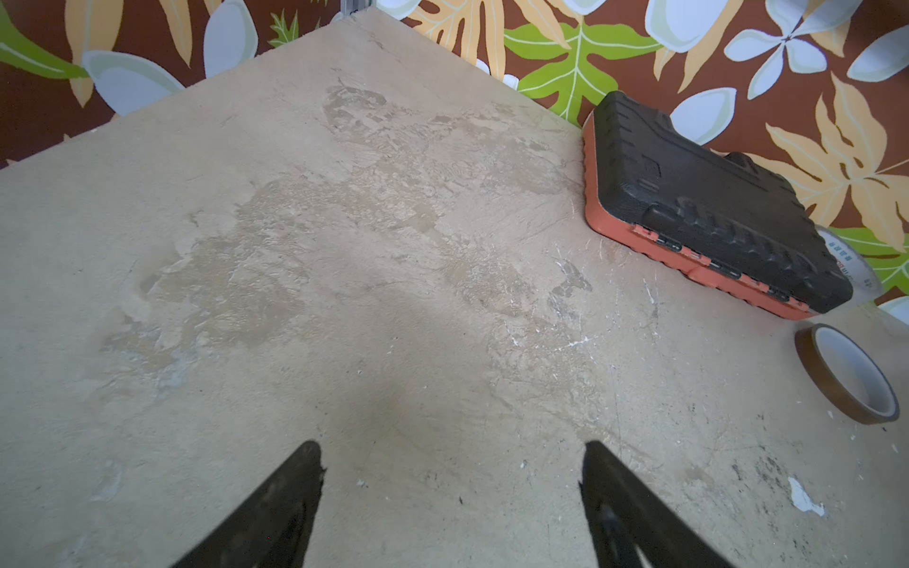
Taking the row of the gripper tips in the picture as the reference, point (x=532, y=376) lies above it.
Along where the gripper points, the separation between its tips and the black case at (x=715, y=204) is 0.241 meters.
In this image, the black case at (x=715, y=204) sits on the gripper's right.
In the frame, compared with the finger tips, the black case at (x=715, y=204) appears higher.
